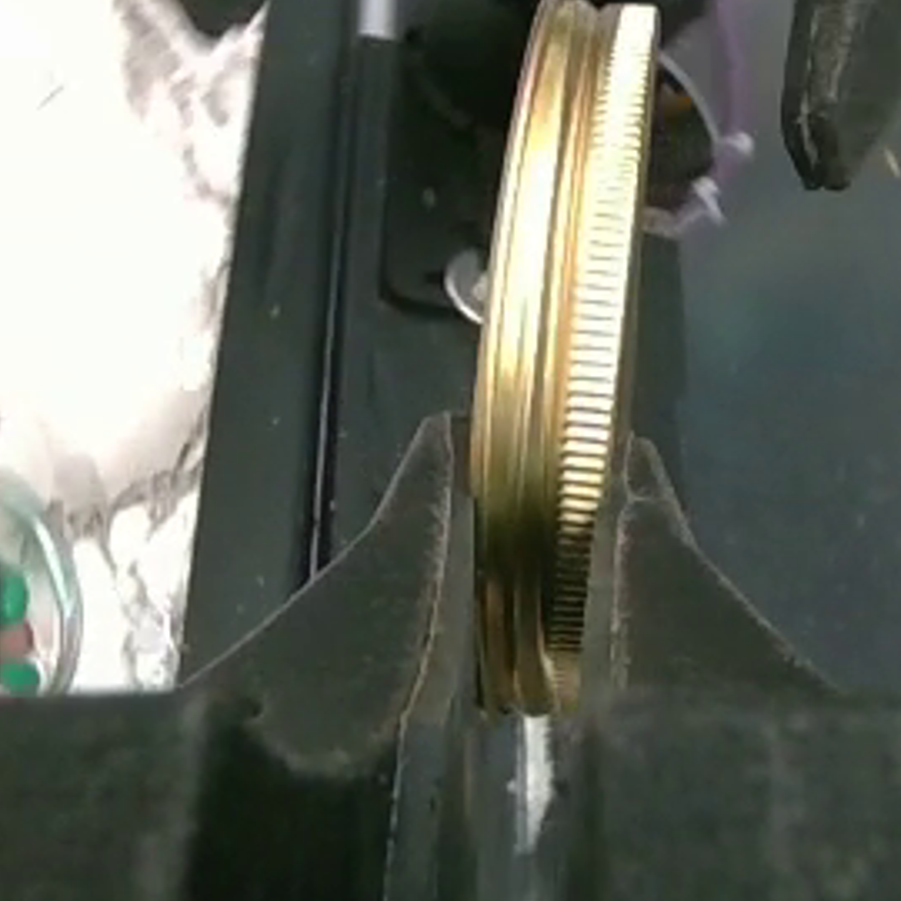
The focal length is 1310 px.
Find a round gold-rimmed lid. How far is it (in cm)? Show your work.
Pixel: (548, 425)
Edge pixels: (480, 343), (626, 359)
Apparent size = √((626 − 480)² + (359 − 343)²) = 147 px
Physical size ≈ 1.3 cm
Distance = focal length × physical size ÷ apparent size = 1310 × 1.3 ÷ 147 = 11.6 cm
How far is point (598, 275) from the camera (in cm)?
11.4
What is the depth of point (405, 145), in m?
0.447
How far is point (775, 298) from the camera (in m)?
0.510
